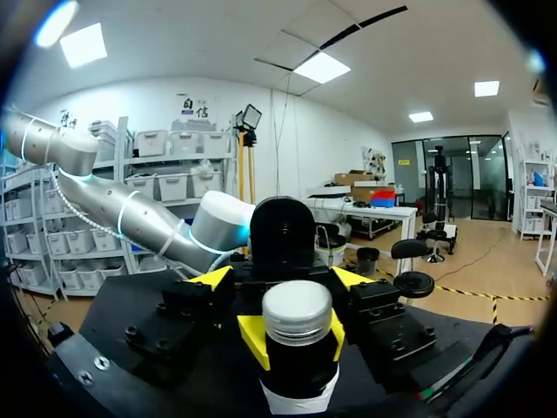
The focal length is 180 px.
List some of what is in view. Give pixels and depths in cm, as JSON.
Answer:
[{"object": "cap", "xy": [298, 312], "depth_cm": 7.3}]

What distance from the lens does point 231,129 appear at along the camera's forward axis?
1.630m

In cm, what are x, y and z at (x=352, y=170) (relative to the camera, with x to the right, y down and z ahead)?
(132.3, -72.7, 332.2)

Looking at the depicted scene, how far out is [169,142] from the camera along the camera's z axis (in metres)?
1.400

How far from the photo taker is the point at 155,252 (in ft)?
0.925

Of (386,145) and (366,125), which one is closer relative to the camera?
(366,125)

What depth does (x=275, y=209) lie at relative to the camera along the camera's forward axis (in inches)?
7.17

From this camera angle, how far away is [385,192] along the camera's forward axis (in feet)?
5.905

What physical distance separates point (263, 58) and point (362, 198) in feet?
7.829

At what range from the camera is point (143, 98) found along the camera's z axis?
1411mm

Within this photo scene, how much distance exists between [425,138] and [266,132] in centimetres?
410.8

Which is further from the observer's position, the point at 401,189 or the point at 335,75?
the point at 401,189

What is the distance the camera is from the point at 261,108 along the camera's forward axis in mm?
2267

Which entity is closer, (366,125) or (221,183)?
(221,183)

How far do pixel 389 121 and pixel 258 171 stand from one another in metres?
3.308

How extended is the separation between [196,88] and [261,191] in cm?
164.0

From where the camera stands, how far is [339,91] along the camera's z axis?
2399 millimetres

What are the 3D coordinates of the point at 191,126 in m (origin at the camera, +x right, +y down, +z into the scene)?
(-1.089, -0.956, 1.814)
